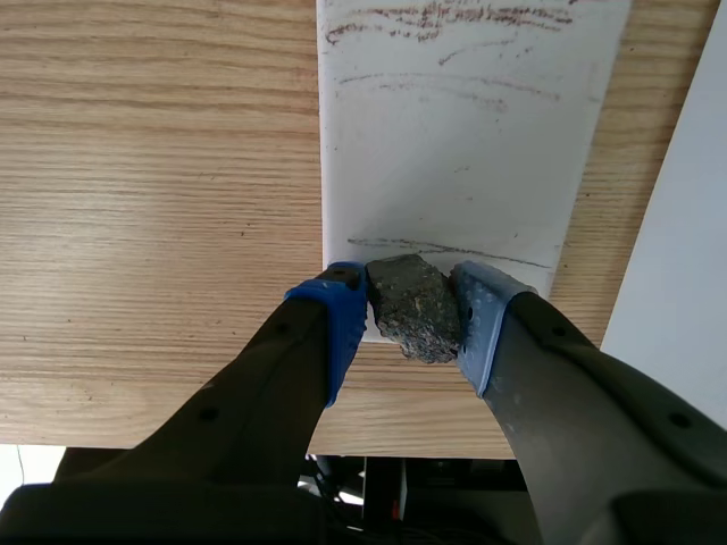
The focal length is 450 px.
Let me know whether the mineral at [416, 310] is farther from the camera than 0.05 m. yes
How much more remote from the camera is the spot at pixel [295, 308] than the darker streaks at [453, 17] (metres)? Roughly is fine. Along the optical axis, the spot at pixel [295, 308] lies beyond the darker streaks at [453, 17] by 0.02 m.
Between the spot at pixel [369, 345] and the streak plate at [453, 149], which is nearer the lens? Of the two, the streak plate at [453, 149] and the spot at pixel [369, 345], the one nearest the camera is the streak plate at [453, 149].
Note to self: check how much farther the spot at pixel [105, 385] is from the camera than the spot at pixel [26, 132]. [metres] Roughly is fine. From the camera, the spot at pixel [105, 385] is more distant than the spot at pixel [26, 132] by 0.04 m.
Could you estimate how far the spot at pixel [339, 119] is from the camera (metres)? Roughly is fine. Measured from the camera, the spot at pixel [339, 119] is 0.10 m away.
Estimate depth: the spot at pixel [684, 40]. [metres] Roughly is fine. Along the camera's viewing axis, the spot at pixel [684, 40] is 0.10 m out.
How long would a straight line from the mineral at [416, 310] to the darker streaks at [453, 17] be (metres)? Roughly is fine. The mineral at [416, 310] and the darker streaks at [453, 17] sit about 0.07 m from each other.
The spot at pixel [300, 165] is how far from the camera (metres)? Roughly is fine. The spot at pixel [300, 165] lies at roughly 0.11 m from the camera.
